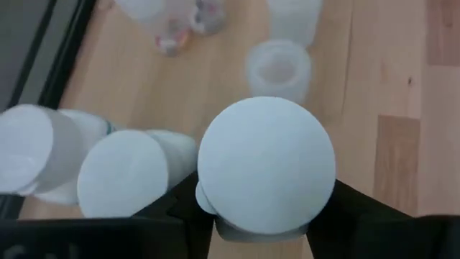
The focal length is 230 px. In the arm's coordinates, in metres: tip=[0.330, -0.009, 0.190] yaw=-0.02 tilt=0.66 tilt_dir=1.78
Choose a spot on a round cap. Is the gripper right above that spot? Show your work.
Round cap: pixel (267, 160)
Where the gripper would land: (253, 172)
Offset right in the picture ≈ 0.007 m
Offset up in the picture ≈ -0.002 m
Picture right, in the arm's axes = (cos(yaw), sin(yaw)) = (cos(-0.02), sin(-0.02)) = (1.000, -0.020)
Picture up, in the arm's axes = (-sin(yaw), cos(yaw)) = (0.020, 1.000)
Move = offset right × picture right + offset up × picture up = 0.007 × (1.000, -0.020) + (-0.002) × (0.020, 1.000) = (0.007, -0.002) m
New position = tip + move = (0.330, -0.009) + (0.007, -0.002) = (0.337, -0.011) m
Distance to move = √(0.007² + (-0.002)²) = 0.007 m
Lined up (within 0.02 m)? 0.007 < 0.02, so yes
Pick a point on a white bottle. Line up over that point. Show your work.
White bottle: pixel (295, 14)
Where the gripper would land: (253, 172)
Offset right in the picture ≈ 0.026 m
Offset up in the picture ≈ 0.094 m
Picture right, in the arm's axes = (cos(yaw), sin(yaw)) = (cos(-0.02), sin(-0.02)) = (1.000, -0.020)
Picture up, in the arm's axes = (-sin(yaw), cos(yaw)) = (0.020, 1.000)
Move = offset right × picture right + offset up × picture up = 0.026 × (1.000, -0.020) + 0.094 × (0.020, 1.000) = (0.028, 0.093) m
New position = tip + move = (0.330, -0.009) + (0.028, 0.093) = (0.358, 0.084) m
Distance to move = √(0.028² + 0.093²) = 0.097 m
Lined up before the move (within 0.02 m)? 0.097 ≥ 0.02, so no
